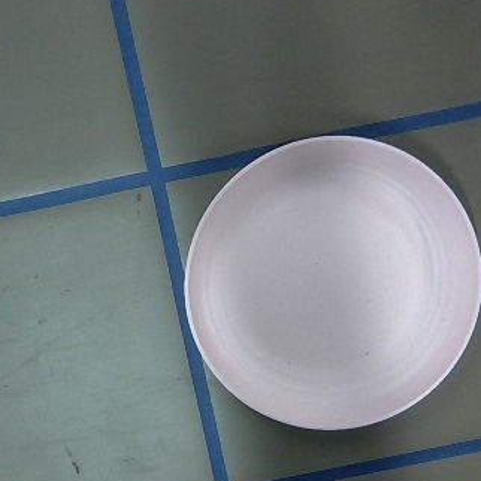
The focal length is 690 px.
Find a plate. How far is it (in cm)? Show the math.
Position in the image: (333, 302)
Opposite edges: (333, 136), (333, 429)
Apparent size = 429 - 136 = 293 px
Physical size ~ 20.2 cm
Distance = focal length * physical size / apparent size = 690 * 20.2 / 293 = 47.6 cm
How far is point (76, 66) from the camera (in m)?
0.465
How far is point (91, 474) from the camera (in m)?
0.511
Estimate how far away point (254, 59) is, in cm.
46.6
